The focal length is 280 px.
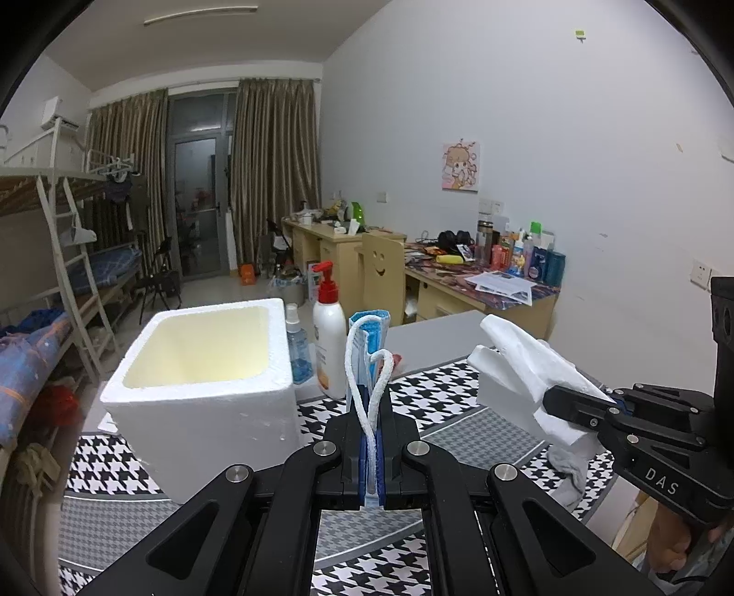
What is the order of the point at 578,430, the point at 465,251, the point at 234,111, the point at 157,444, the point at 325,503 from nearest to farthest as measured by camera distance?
the point at 325,503, the point at 578,430, the point at 157,444, the point at 465,251, the point at 234,111

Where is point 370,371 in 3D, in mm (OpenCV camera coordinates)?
(1, 20, 108)

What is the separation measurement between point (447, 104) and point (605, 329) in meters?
1.464

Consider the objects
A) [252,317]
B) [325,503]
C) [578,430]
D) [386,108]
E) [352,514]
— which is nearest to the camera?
[325,503]

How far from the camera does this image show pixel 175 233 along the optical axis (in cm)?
279.9

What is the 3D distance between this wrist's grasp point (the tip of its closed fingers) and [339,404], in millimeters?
268

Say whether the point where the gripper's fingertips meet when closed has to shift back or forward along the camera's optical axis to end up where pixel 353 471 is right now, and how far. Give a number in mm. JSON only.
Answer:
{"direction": "back", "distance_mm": 59}

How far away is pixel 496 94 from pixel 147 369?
1646 mm

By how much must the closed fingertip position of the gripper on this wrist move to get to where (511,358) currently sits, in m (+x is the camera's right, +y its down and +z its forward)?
(0.088, -0.011, 0.027)

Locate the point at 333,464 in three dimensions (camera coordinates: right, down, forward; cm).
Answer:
(-1.0, 4.2, 7.3)

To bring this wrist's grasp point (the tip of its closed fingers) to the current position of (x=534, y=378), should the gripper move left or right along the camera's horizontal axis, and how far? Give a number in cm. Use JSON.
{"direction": "right", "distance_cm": 10.0}

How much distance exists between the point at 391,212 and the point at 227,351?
6.452 feet

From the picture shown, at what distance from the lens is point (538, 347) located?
15.0cm

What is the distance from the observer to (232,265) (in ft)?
10.705

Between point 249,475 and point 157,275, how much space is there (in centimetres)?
300.4

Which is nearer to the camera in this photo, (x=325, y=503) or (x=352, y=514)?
(x=325, y=503)

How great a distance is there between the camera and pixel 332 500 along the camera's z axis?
66 millimetres

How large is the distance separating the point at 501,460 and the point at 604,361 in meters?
0.972

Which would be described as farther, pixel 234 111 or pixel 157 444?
pixel 234 111

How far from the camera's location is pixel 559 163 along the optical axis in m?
0.844

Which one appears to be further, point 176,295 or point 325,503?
point 176,295

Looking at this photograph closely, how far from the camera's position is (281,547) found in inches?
1.68

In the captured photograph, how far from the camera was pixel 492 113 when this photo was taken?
1.038 metres

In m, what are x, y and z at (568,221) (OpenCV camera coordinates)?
(0.822, -0.404, 0.893)

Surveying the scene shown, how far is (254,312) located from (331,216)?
2564mm

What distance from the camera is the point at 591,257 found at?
0.840 m

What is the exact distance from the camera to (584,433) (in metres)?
0.112
